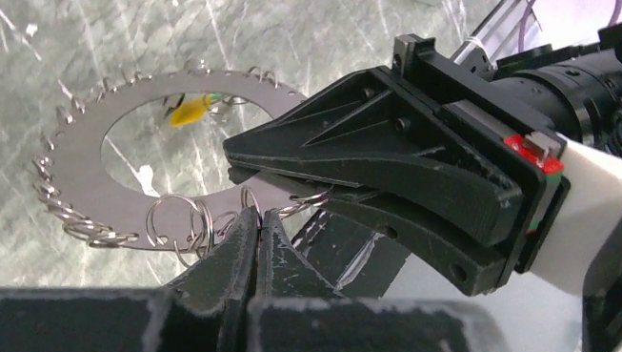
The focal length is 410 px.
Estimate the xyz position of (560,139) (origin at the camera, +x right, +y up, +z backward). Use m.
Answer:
(0.081, 0.012, -0.139)

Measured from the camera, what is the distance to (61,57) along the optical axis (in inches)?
10.83

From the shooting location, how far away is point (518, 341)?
58.8cm

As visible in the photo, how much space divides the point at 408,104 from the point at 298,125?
0.050 m

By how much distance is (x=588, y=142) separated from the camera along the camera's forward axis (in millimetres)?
178

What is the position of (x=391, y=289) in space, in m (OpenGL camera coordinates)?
(0.085, -0.120, -0.445)

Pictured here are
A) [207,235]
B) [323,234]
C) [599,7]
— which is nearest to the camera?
[207,235]

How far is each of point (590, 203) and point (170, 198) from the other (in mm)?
151

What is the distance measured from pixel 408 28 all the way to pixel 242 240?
0.462m

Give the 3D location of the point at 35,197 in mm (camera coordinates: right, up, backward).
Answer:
(-184, -15, -260)

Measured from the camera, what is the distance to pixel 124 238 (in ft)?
0.498

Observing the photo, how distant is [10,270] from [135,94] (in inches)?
5.63

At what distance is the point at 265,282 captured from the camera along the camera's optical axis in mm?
83

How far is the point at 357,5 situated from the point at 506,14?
0.320 meters

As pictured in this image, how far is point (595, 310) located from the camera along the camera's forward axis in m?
0.131

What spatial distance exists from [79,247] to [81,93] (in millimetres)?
109

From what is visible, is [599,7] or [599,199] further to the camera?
[599,7]

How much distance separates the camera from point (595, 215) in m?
0.138

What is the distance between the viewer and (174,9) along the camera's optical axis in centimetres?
32.9

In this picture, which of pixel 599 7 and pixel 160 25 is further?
pixel 599 7

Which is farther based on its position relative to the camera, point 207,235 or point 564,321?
point 564,321

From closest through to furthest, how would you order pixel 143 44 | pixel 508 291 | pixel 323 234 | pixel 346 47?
pixel 143 44
pixel 323 234
pixel 346 47
pixel 508 291

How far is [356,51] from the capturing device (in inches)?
17.67
